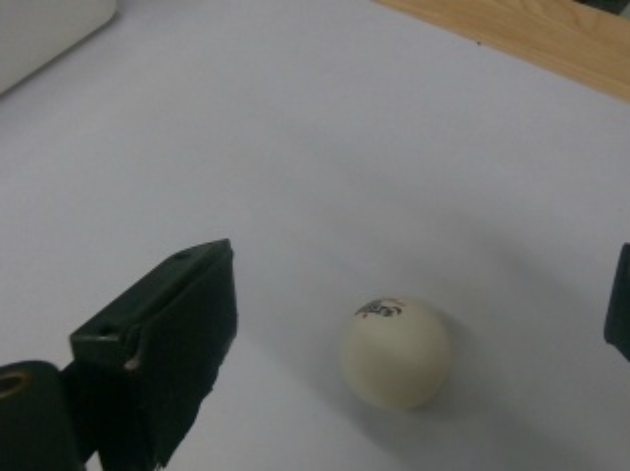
Looking at the small off-white ball, how wide is it? Somewhere near 3.8 centimeters.
